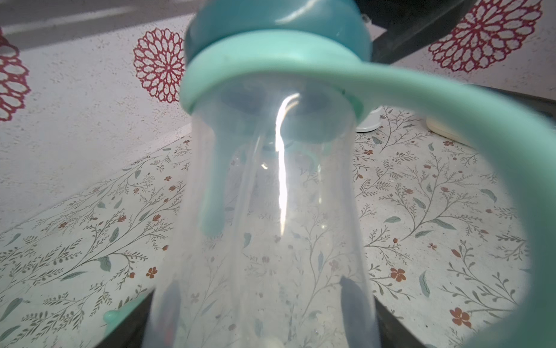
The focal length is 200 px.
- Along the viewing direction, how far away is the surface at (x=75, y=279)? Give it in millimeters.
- Around 295 mm.
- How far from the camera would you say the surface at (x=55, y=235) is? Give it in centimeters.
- Around 36.0 cm.
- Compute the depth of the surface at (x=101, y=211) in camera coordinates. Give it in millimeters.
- Around 392 mm.
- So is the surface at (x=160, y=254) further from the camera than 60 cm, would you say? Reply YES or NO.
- NO.
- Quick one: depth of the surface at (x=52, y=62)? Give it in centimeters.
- Around 36.7 cm.
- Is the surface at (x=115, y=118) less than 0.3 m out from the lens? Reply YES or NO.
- NO.
